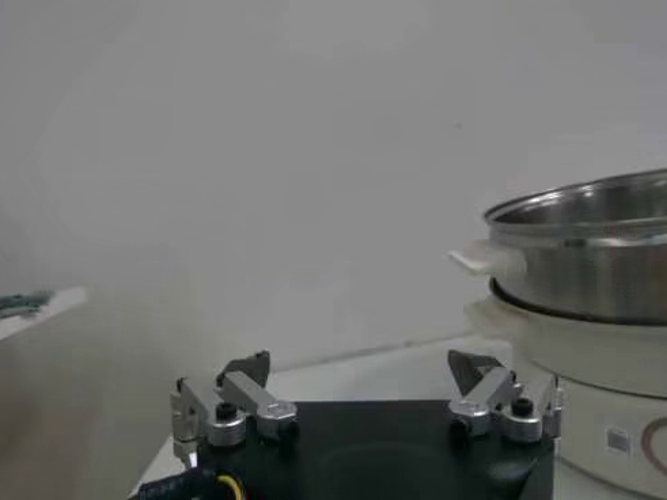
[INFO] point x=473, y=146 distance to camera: 68.4 centimetres
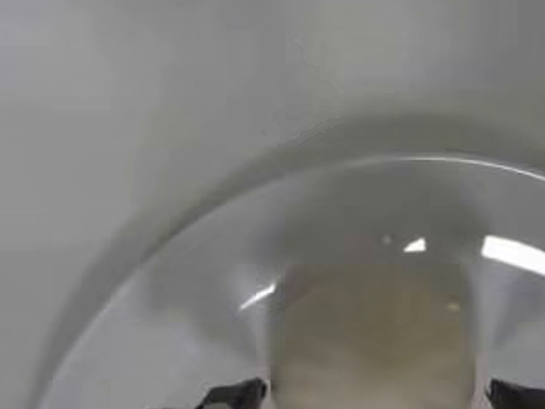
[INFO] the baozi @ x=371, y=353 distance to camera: 23.5 centimetres
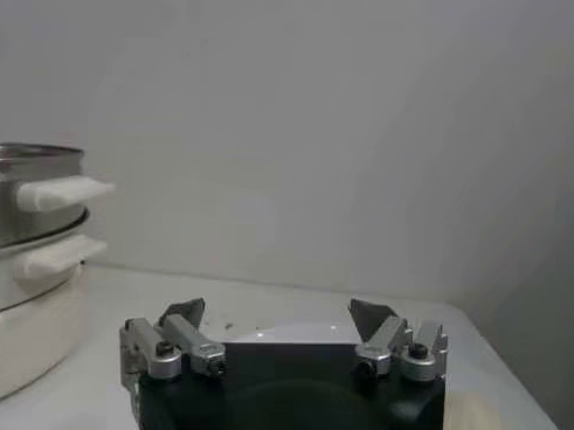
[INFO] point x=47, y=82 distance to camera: 61.8 centimetres
